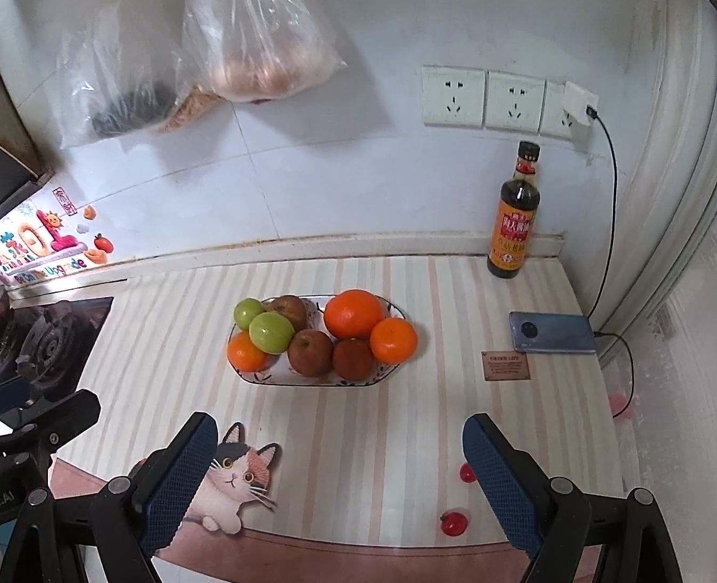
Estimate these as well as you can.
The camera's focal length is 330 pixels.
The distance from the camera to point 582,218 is 0.506 m.
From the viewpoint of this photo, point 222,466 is 0.382 m away.
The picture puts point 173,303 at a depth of 0.593 m.
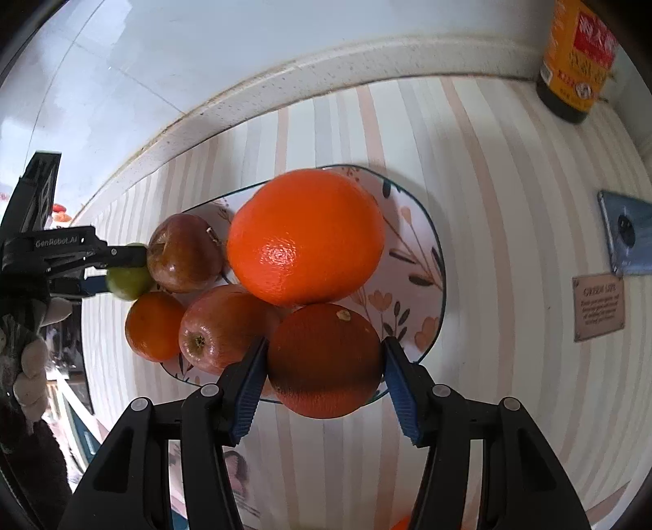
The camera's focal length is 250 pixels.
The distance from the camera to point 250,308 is 0.142 m.
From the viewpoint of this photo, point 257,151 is 0.221 m away.
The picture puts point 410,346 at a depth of 0.134 m.
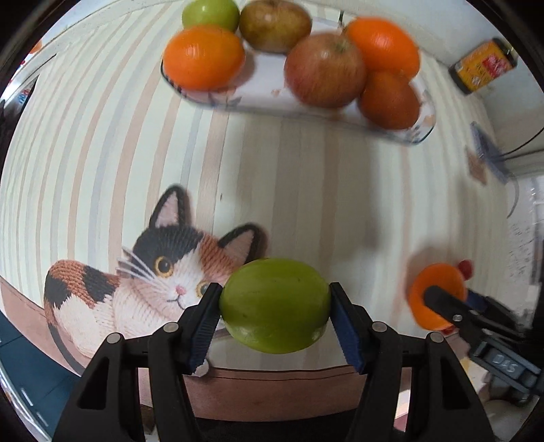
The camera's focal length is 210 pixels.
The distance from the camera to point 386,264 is 0.170 m.
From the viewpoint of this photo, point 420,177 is 0.179 m away.
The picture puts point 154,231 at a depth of 0.147 m.
